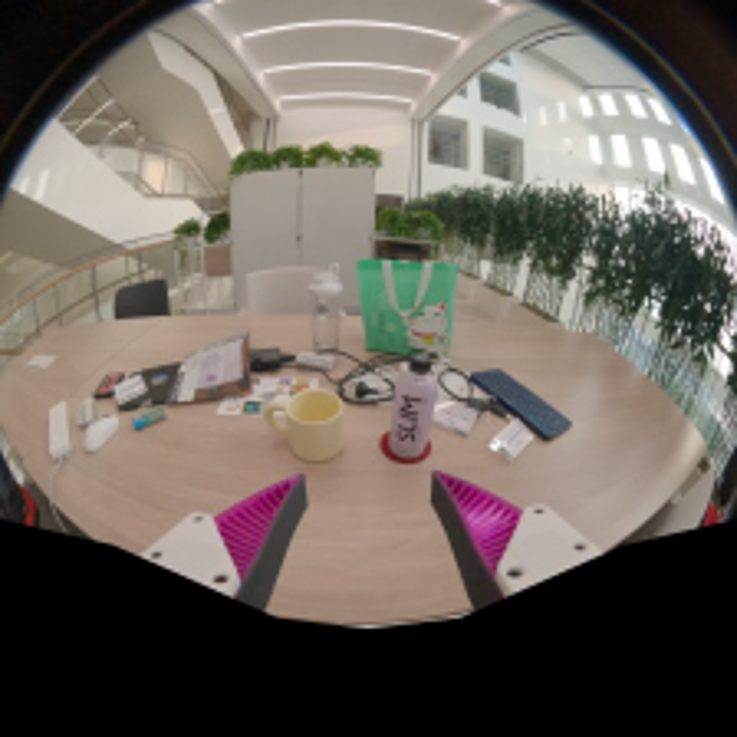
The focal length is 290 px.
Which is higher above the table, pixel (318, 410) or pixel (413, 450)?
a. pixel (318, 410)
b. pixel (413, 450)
a.
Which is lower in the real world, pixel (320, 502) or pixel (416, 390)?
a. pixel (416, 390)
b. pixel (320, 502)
b.
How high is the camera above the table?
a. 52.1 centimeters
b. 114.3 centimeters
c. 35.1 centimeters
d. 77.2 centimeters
c.
